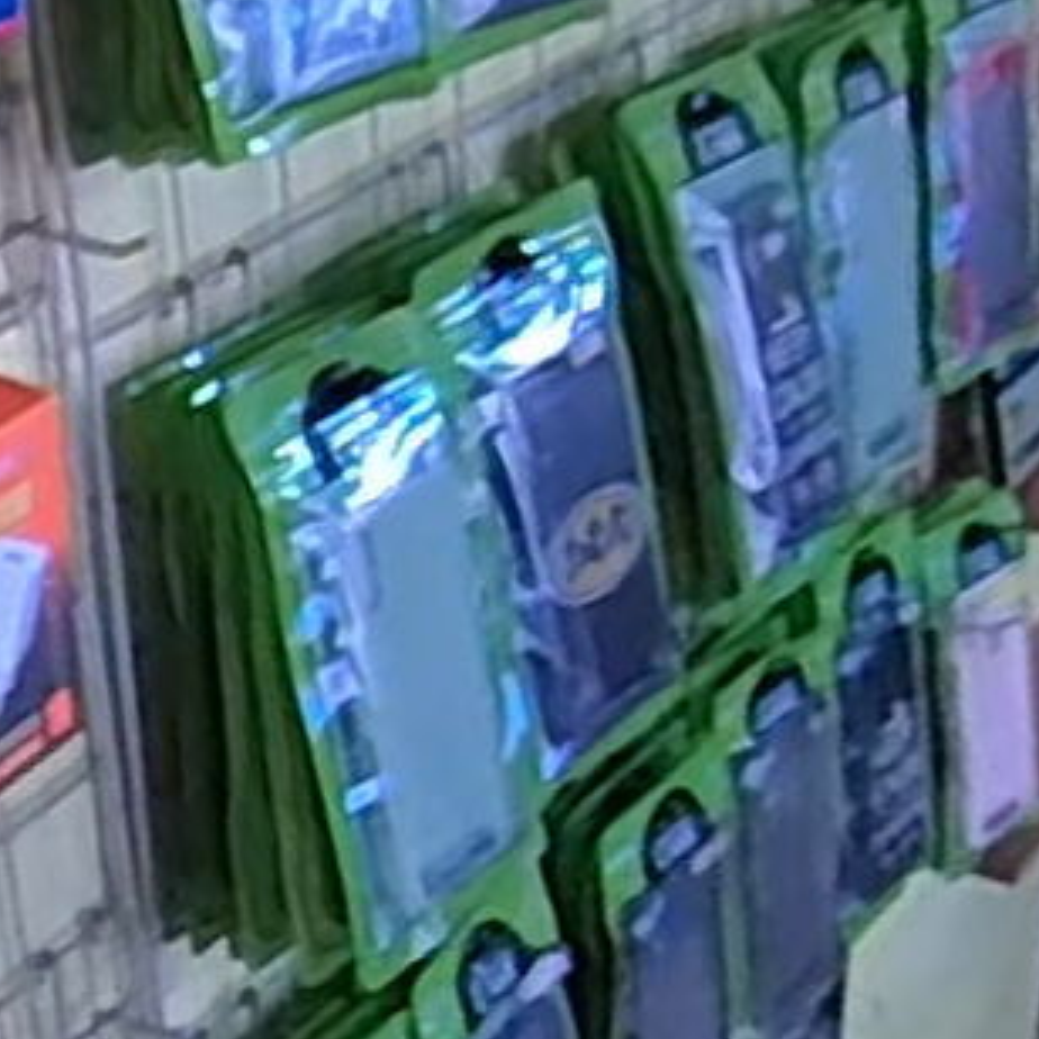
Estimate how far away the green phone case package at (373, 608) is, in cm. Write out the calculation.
Edge pixels: (290, 330), (444, 940)
True size ~ 21.5 cm
Size in pixels = sqrt((444 - 290)**2 + (940 - 330)**2) = 629 px
Focal length ~ 2460 px
Depth = focal length * true size / size in pixels = 2460 * 21.5 / 629 = 84.1 cm
